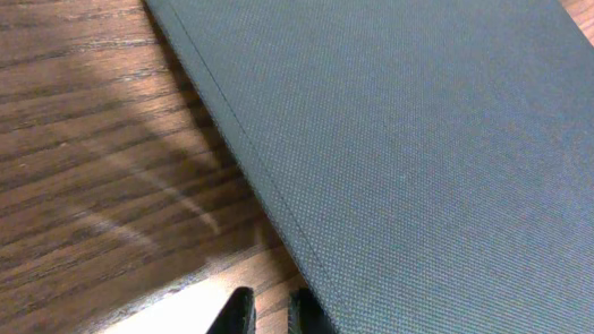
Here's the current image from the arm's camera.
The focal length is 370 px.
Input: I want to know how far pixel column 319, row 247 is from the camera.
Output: about 8.9 cm
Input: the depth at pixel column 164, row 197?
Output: about 10.0 cm
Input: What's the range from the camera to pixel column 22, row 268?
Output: about 7.9 cm
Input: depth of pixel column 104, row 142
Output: about 9.0 cm
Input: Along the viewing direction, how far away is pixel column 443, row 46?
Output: about 13.7 cm
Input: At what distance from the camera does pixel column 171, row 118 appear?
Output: about 10.0 cm
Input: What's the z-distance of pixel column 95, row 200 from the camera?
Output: about 8.9 cm
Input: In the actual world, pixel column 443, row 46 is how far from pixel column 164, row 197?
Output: about 11.0 cm
